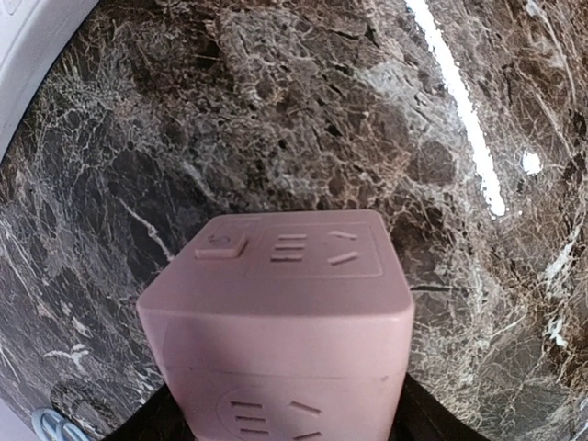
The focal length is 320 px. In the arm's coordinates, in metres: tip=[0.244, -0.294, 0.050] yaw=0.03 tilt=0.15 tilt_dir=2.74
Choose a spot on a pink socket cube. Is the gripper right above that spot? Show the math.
Pink socket cube: at (277, 321)
Spot straight below the gripper: (305, 320)
Offset right in the picture ≈ -0.001 m
Offset up in the picture ≈ 0.043 m
Picture right, in the arm's axes = (cos(yaw), sin(yaw)) = (cos(0.03), sin(0.03)) = (1.000, 0.030)
Picture up, in the arm's axes = (-sin(yaw), cos(yaw)) = (-0.030, 1.000)
Move = offset right × picture right + offset up × picture up = -0.001 × (1.000, 0.030) + 0.043 × (-0.030, 1.000) = (-0.002, 0.043) m
New position = tip + move = (0.244, -0.294) + (-0.002, 0.043) = (0.242, -0.251) m
Length of the move = √((-0.002)² + 0.043²) = 0.043 m
Lined up (within 0.02 m)? 0.043 ≥ 0.02, so no
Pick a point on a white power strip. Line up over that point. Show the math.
White power strip: at (60, 18)
Spot straight below the gripper: (305, 320)
Offset right in the picture ≈ -0.086 m
Offset up in the picture ≈ 0.127 m
Picture right, in the arm's axes = (cos(yaw), sin(yaw)) = (cos(0.03), sin(0.03)) = (1.000, 0.030)
Picture up, in the arm's axes = (-sin(yaw), cos(yaw)) = (-0.030, 1.000)
Move = offset right × picture right + offset up × picture up = -0.086 × (1.000, 0.030) + 0.127 × (-0.030, 1.000) = (-0.090, 0.124) m
New position = tip + move = (0.244, -0.294) + (-0.090, 0.124) = (0.154, -0.170) m
Length of the move = √((-0.090)² + 0.124²) = 0.153 m
Lined up before moving (within 0.02 m)? 0.153 ≥ 0.02, so no
